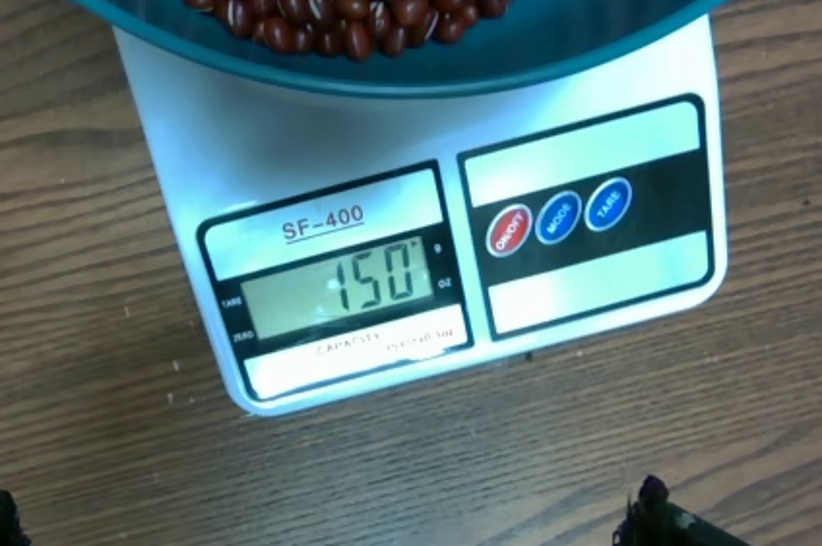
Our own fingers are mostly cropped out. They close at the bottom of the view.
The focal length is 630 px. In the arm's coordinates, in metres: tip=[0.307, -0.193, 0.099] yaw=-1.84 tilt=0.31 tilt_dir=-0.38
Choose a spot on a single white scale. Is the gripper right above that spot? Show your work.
Single white scale: at (584, 275)
Spot straight below the gripper: (320, 373)
Offset right in the image ~ 0.077 m
Offset up in the image ~ 0.030 m
Image right, in the arm's axes = (cos(yaw), sin(yaw)) = (cos(-1.84), sin(-1.84)) = (-0.266, -0.964)
Image up, in the arm's axes = (-sin(yaw), cos(yaw)) = (0.964, -0.266)
Move = offset right * image right + offset up * image up = 0.077 * (-0.266, -0.964) + 0.030 * (0.964, -0.266) = (0.008, -0.082) m
New position = tip + move = (0.307, -0.193) + (0.008, -0.082) = (0.315, -0.275) m
Distance to move = sqrt(0.008**2 + (-0.082)**2) = 0.082 m
Lined up (within 0.02 m)? 0.082 >= 0.02, so no
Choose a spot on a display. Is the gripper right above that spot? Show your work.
Display: at (342, 285)
Spot straight below the gripper: (320, 373)
Offset right in the image ~ 0.006 m
Offset up in the image ~ 0.027 m
Image right, in the arm's axes = (cos(yaw), sin(yaw)) = (cos(-1.84), sin(-1.84)) = (-0.266, -0.964)
Image up, in the arm's axes = (-sin(yaw), cos(yaw)) = (0.964, -0.266)
Move = offset right * image right + offset up * image up = 0.006 * (-0.266, -0.964) + 0.027 * (0.964, -0.266) = (0.024, -0.013) m
New position = tip + move = (0.307, -0.193) + (0.024, -0.013) = (0.331, -0.206) m
Distance to move = sqrt(0.024**2 + (-0.013)**2) = 0.027 m
Lined up (within 0.02 m)? 0.027 >= 0.02, so no
